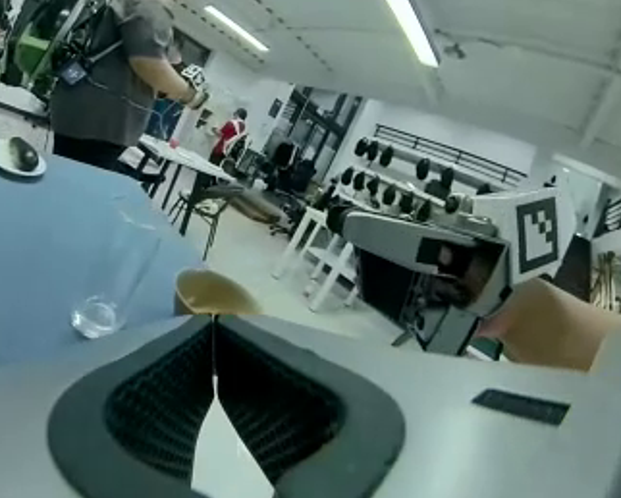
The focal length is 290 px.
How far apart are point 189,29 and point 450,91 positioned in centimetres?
398.3

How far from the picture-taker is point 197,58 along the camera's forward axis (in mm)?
3630

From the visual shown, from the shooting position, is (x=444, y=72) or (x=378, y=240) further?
(x=444, y=72)

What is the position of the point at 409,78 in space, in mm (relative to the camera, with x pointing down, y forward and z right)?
(-2206, 3665, 1493)

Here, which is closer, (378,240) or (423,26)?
(378,240)

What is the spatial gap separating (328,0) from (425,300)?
11.541 ft

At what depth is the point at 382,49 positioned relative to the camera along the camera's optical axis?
320.0cm

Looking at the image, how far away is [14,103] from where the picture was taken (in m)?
2.410

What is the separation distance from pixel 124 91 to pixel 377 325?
3.154 m

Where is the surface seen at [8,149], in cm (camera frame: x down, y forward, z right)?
(-16.0, 33.1, -56.0)

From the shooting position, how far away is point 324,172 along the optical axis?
5.232m

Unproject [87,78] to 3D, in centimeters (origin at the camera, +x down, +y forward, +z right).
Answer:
(-55.0, 65.2, -71.5)

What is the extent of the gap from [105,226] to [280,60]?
4.647m

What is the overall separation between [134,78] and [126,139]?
0.239 m

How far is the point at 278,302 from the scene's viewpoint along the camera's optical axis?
2.485m

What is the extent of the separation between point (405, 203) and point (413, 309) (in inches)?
134.45

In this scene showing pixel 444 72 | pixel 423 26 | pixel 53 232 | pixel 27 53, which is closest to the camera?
pixel 53 232

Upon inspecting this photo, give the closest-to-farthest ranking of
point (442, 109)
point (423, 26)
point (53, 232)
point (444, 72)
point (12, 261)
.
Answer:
point (12, 261)
point (53, 232)
point (423, 26)
point (444, 72)
point (442, 109)

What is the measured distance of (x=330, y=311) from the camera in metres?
2.918

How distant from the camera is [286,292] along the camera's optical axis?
2750 millimetres

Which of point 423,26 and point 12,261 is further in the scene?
point 423,26

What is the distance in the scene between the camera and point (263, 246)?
3.622m

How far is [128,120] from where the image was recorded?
824 mm
